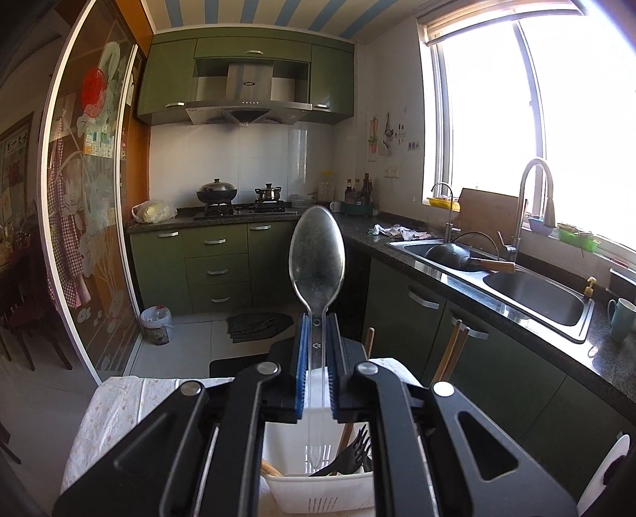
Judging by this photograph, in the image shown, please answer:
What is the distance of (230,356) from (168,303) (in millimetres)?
653

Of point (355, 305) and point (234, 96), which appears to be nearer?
point (355, 305)

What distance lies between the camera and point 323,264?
0.404ft

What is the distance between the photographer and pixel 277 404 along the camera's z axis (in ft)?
0.210

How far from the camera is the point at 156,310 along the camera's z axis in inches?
58.26

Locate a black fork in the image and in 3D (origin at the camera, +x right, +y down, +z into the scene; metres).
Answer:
[352, 451], at (0.026, 0.136, 0.135)

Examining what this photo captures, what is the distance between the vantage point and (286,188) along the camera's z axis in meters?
2.183

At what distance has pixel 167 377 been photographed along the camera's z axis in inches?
44.84

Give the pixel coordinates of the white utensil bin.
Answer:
[318,490]

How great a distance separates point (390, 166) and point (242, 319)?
62.98 inches

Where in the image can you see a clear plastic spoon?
(317, 262)

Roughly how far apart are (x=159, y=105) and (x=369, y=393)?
80.74 inches

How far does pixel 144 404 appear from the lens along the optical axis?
0.274m

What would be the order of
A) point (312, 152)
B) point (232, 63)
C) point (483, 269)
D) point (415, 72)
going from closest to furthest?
1. point (483, 269)
2. point (415, 72)
3. point (232, 63)
4. point (312, 152)

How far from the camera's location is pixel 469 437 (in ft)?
0.148

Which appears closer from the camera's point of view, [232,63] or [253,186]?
[232,63]

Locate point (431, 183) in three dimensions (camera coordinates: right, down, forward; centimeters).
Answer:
(71.8, -48.1, 134.6)

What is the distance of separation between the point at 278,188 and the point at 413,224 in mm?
1086

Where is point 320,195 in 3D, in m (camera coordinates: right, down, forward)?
(0.048, -0.620, 2.243)

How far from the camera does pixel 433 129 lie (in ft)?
4.049
